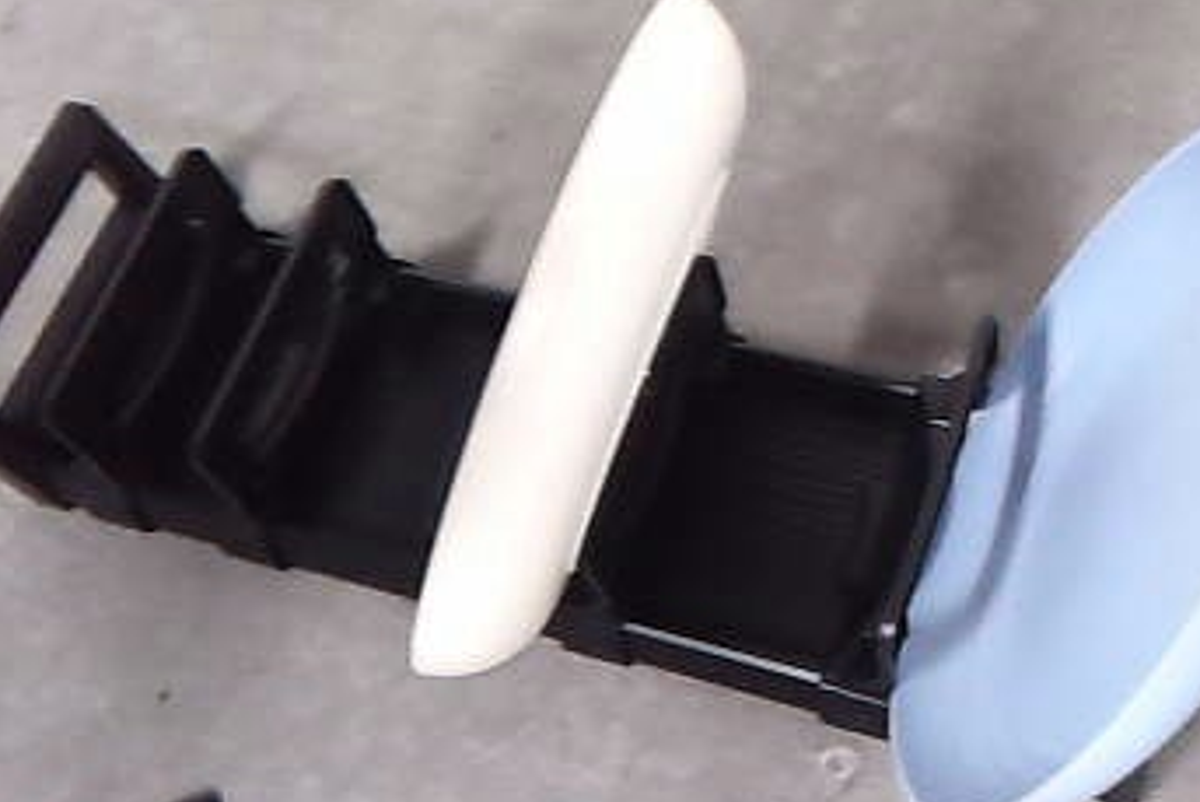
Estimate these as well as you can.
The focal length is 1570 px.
Of the blue plate located at (1138, 474) and the cream-white plate located at (589, 330), the lower depth value goes to the cream-white plate.
Measured point to point, the blue plate located at (1138, 474) and the black plate rack located at (250, 369) are 28.3 cm apart.
The longest visible dimension of the cream-white plate located at (589, 330) is 17.7 cm.
